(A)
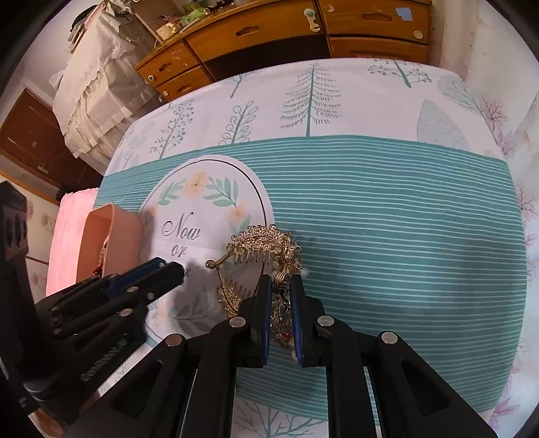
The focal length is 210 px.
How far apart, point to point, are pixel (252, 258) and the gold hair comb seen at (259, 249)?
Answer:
about 1.4cm
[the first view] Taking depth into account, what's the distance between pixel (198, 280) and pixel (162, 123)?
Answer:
about 29.0cm
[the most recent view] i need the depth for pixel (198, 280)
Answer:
about 16.7cm
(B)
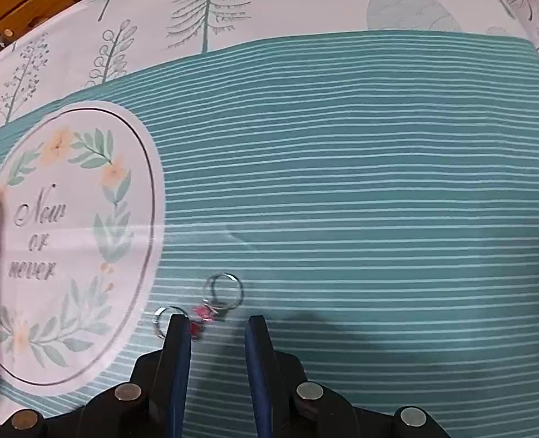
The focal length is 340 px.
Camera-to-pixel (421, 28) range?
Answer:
about 16.6cm
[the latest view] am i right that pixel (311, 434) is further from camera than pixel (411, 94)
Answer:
no
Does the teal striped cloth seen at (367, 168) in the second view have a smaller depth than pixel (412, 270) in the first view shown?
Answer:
no
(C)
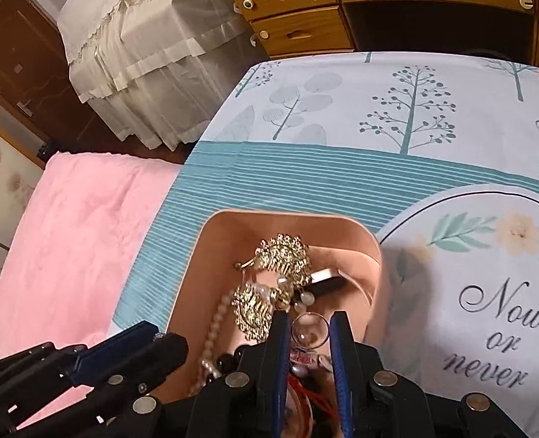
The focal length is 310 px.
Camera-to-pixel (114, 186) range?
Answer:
about 71.2cm
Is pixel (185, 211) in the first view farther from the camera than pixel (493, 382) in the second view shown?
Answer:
yes
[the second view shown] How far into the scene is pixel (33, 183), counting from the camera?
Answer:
about 20.2cm
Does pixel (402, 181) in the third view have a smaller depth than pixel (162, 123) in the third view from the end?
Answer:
yes
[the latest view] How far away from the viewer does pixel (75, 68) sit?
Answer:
about 147.5cm
